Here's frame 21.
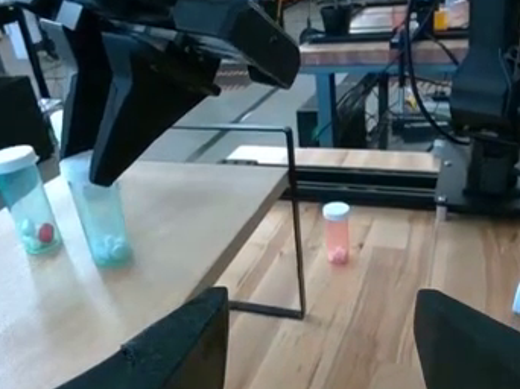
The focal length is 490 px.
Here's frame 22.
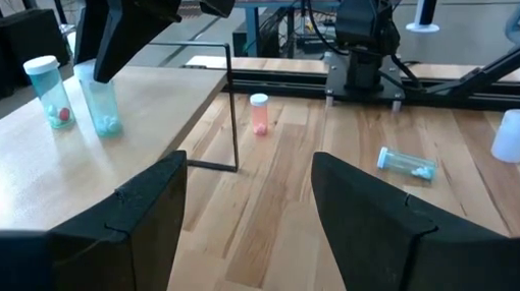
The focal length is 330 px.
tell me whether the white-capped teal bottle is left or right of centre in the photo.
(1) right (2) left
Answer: (2)
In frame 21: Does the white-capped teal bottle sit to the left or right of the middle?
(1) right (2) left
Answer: (2)
